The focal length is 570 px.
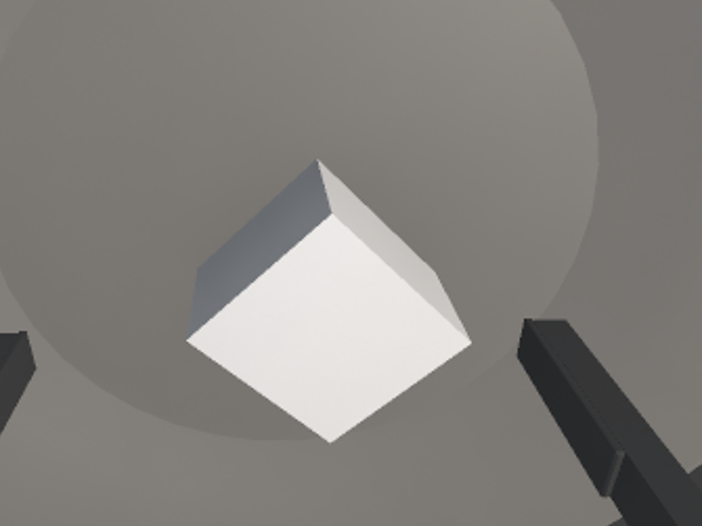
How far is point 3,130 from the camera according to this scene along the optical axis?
11.0cm

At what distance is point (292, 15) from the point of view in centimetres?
10.8

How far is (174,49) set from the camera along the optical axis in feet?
0.353

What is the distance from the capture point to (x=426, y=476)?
17.6 cm

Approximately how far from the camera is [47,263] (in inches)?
5.03

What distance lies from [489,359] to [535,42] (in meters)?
0.083

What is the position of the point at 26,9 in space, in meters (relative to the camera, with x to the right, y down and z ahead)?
(-0.061, -0.048, 0.099)

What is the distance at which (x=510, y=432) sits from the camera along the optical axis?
0.171m

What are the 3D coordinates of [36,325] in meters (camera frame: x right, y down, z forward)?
(-0.079, 0.016, 0.136)

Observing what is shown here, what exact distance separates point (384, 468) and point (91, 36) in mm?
139

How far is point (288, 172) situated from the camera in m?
0.125

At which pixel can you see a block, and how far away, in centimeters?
(323,307), 11.3 centimeters

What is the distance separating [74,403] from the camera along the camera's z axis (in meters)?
0.148

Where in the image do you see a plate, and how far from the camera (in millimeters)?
[187,74], 111 millimeters
